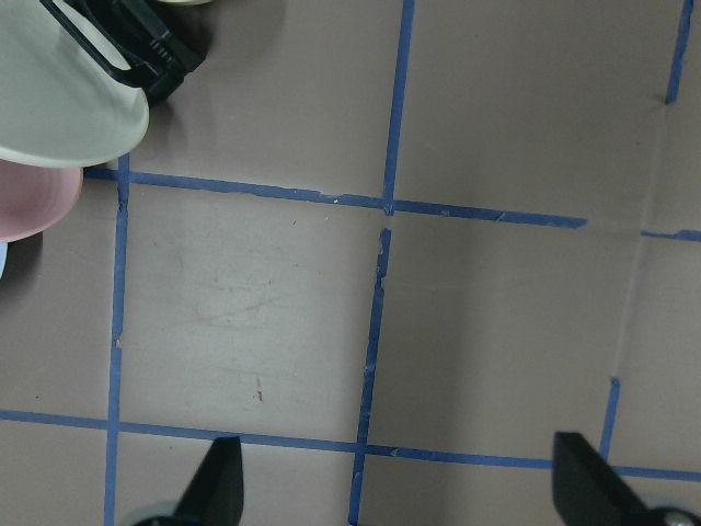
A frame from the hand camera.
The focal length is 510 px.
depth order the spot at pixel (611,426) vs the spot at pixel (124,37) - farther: The spot at pixel (611,426)
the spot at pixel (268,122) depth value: 45.4 centimeters
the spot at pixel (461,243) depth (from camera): 47.3 centimeters
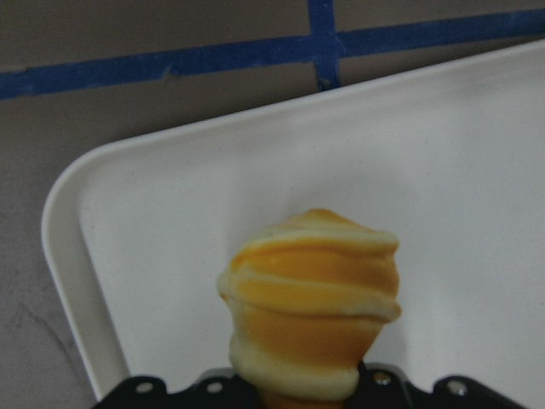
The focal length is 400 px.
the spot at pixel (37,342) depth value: 16.1 centimeters
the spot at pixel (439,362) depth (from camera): 18.1 centimeters
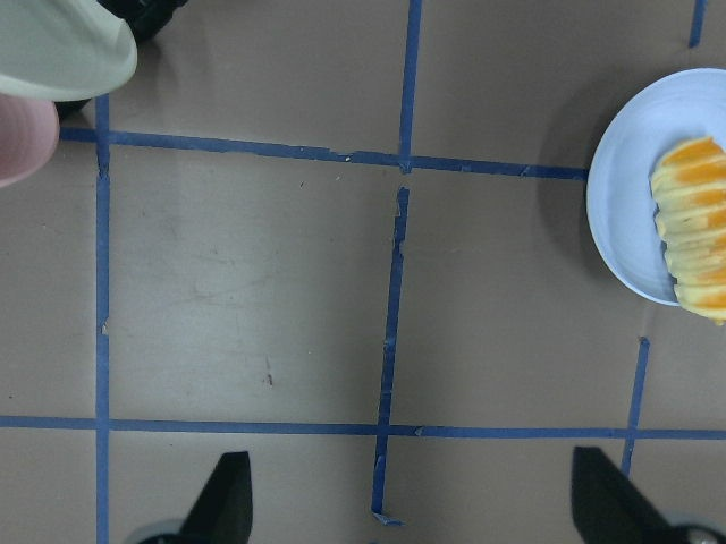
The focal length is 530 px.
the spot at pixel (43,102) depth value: 37.1 centimeters
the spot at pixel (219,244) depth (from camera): 43.4 centimeters
